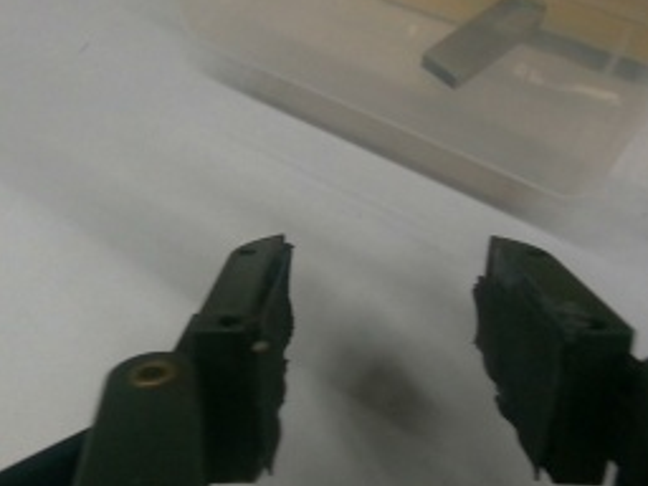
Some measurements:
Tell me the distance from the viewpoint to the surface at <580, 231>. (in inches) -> That's 5.7 in.
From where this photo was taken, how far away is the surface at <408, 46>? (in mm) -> It's 183 mm away.
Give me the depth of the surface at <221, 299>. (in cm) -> Roughly 7.8 cm from the viewpoint.
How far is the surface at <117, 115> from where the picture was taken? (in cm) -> I'd estimate 17.1 cm.
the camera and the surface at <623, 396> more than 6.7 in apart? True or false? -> false
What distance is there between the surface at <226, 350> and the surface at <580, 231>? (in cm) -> Around 11.0 cm, point to point.
